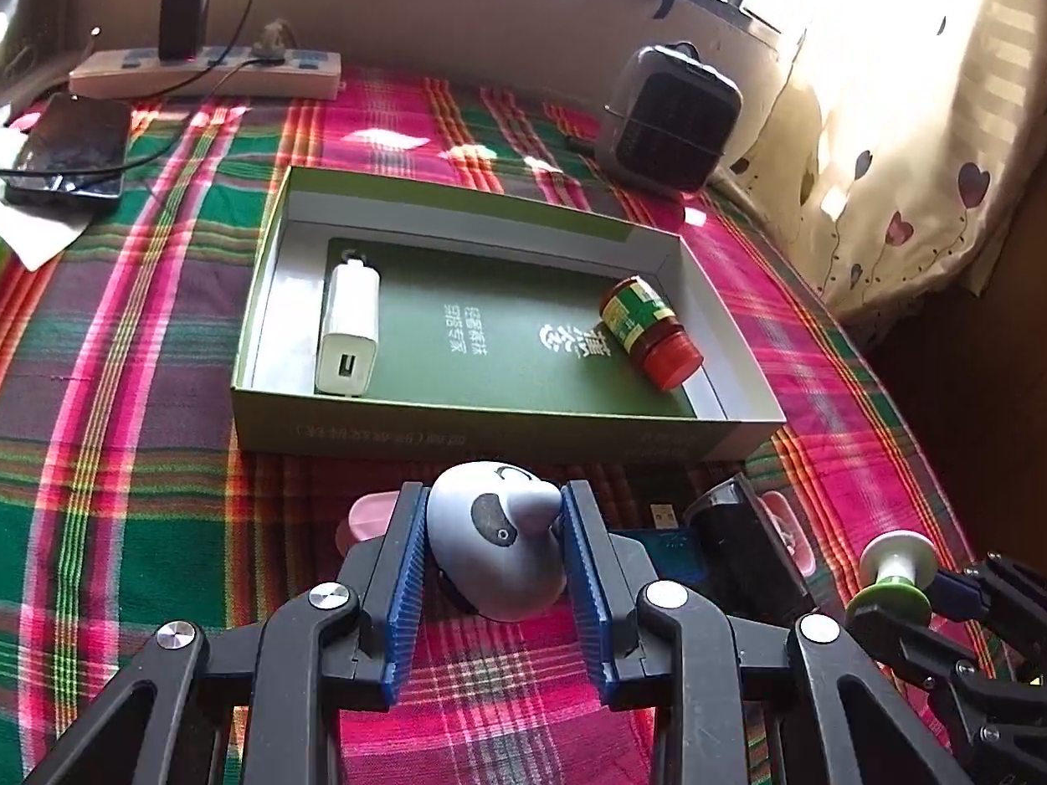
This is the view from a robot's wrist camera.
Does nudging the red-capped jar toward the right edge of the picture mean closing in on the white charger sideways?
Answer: no
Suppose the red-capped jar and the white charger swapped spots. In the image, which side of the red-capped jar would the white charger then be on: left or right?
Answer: right
